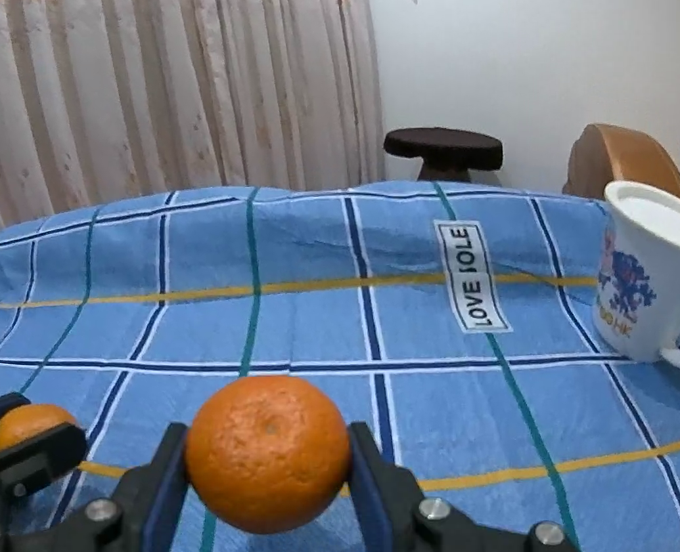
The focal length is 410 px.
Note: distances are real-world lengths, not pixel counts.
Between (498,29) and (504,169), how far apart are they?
0.862m

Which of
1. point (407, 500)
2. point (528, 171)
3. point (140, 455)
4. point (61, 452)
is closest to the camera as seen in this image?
point (407, 500)

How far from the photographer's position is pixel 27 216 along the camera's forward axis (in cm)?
84.6

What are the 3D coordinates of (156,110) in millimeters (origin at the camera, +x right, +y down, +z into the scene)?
(-581, -577, 1166)

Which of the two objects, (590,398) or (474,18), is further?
(474,18)

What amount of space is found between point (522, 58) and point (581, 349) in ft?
7.603

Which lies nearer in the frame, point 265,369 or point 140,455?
point 140,455

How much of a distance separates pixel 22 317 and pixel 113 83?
1.018 meters

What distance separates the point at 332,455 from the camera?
0.312ft

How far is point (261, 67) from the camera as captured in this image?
4.932 feet

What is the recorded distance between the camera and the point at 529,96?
1.997 m

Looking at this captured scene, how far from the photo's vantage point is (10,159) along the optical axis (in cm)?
76.6

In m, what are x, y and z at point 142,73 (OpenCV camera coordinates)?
(-0.587, -0.678, 1.063)

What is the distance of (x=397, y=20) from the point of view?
2.060 m

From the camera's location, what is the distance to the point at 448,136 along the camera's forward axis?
6.538 feet

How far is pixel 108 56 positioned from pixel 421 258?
1.173 meters

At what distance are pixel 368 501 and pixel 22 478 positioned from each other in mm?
105

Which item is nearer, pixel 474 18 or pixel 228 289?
pixel 228 289

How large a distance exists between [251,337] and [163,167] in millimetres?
1206

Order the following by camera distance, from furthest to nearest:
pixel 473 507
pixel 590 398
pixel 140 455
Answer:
pixel 590 398
pixel 140 455
pixel 473 507

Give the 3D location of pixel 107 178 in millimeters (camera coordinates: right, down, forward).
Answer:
(-708, -333, 1086)

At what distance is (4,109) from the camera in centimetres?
69.9

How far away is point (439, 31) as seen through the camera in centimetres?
201.6
